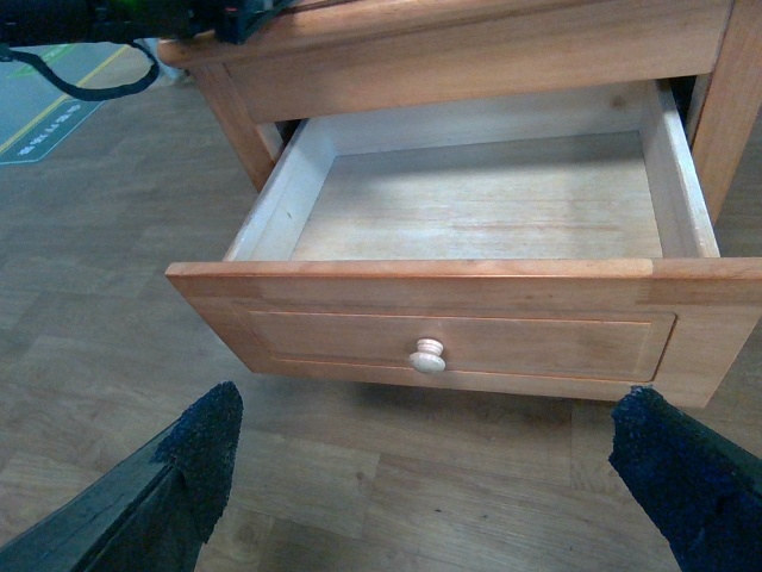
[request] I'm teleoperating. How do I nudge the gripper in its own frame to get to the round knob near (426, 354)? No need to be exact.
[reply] Go 1 in to the right, 5 in down and 7 in forward.
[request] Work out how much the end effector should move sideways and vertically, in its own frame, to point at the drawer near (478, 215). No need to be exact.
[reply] To center the drawer near (478, 215) on the tool axis, the gripper moves 3 in to the right and 4 in down.
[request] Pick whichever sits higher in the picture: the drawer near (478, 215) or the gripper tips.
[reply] In the picture, the drawer near (478, 215) appears higher than the gripper tips.
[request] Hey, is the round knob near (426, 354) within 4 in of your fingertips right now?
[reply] No.
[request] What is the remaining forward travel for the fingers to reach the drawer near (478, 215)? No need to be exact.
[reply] Still 14 in.
